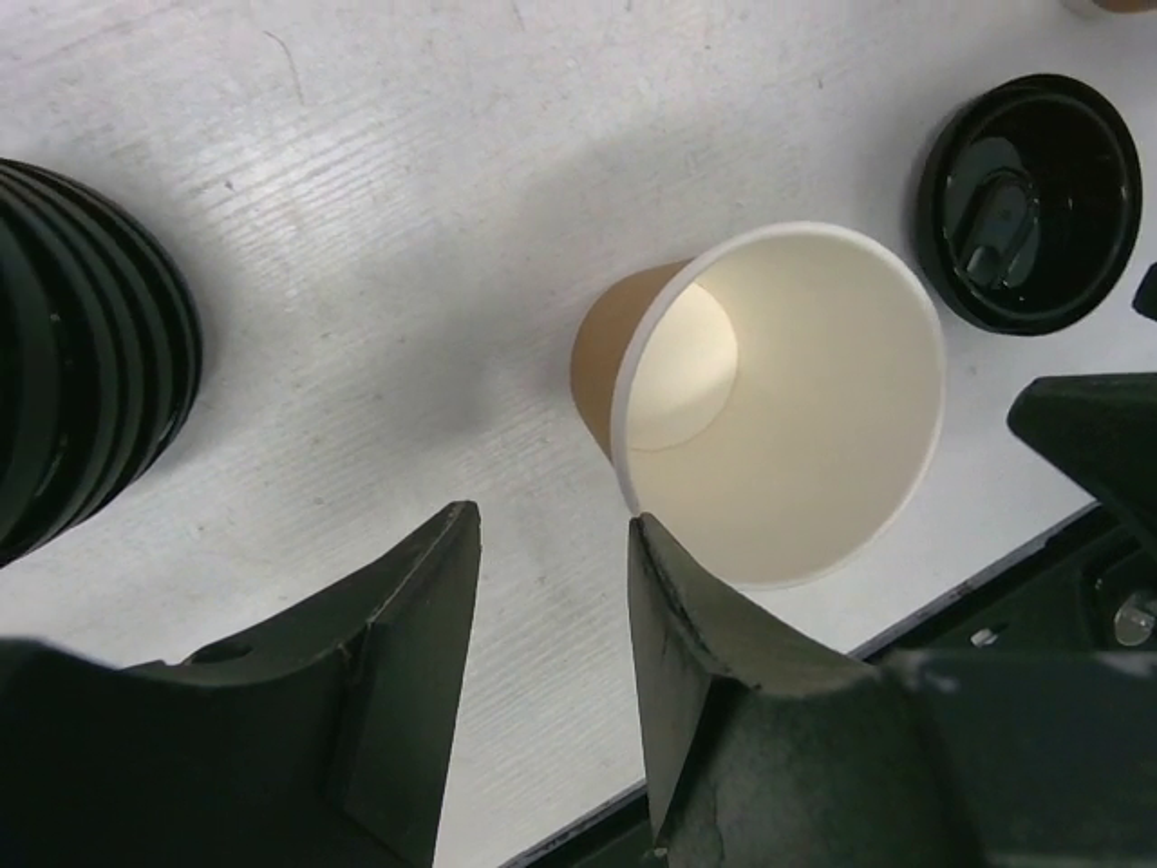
The real width of the cup near (756, 380) is roughly nine centimetres.
From the viewpoint of this photo, the cup near (756, 380) is twenty-five centimetres away.
The segment joining the lid near (1031, 185) and the cup near (756, 380) has a length of thirteen centimetres.
